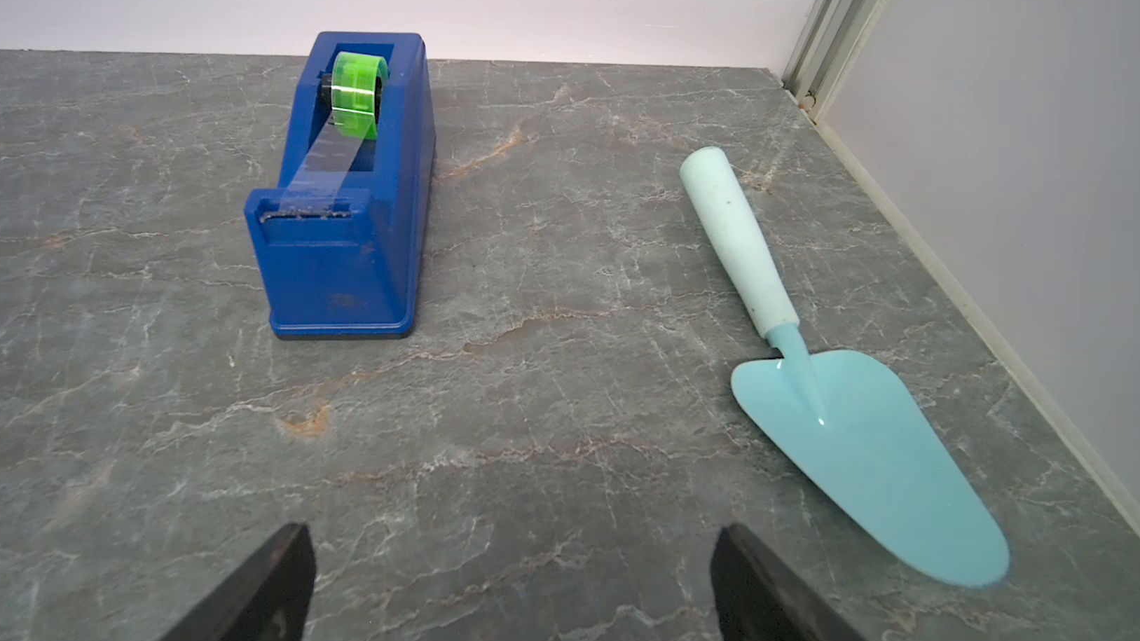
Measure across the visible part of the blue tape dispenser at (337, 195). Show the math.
Physical size ≈ 15.4 cm
Edge pixels: (320, 336), (357, 33)
Size in the image = √((357 − 320)² + (336 − 33)²) = 305 px
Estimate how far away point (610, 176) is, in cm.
29.5
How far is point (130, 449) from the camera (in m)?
0.178
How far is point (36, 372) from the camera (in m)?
0.199
